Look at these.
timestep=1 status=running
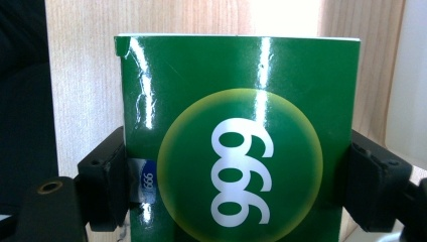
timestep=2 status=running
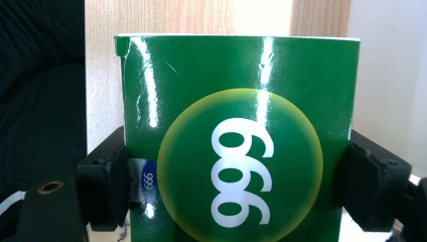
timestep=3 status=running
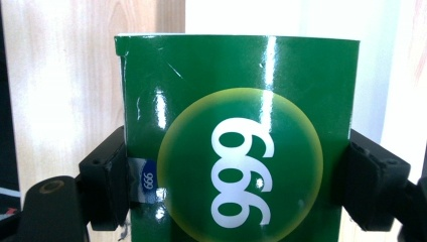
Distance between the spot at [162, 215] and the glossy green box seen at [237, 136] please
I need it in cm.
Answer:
It's about 3.9 cm.
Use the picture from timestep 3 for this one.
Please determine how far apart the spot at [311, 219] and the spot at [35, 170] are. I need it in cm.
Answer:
My estimate is 32.8 cm.
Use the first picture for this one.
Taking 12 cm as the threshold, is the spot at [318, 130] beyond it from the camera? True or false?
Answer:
false
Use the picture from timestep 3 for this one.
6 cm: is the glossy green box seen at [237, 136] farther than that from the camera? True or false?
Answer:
true
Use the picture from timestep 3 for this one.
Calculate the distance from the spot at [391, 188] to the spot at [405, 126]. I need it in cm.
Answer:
Around 37.4 cm.
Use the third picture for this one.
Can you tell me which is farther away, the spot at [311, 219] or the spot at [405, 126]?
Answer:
It would be the spot at [405, 126].
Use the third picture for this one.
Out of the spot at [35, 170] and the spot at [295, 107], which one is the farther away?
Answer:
The spot at [35, 170] is the farther one.
